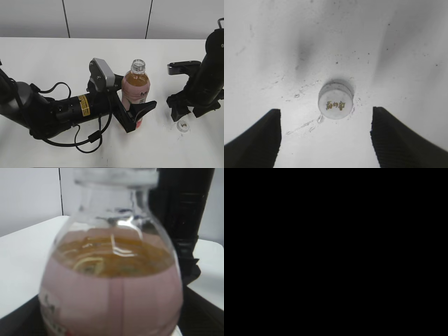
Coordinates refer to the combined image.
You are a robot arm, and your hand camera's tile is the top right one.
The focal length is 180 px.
- From this vantage point, how far off is the cap @ x=335, y=100?
- 14.6 centimeters
- For this frame, decide whether the end effector is aligned with the cap @ x=335, y=100 to within 2 centimeters.
- Yes
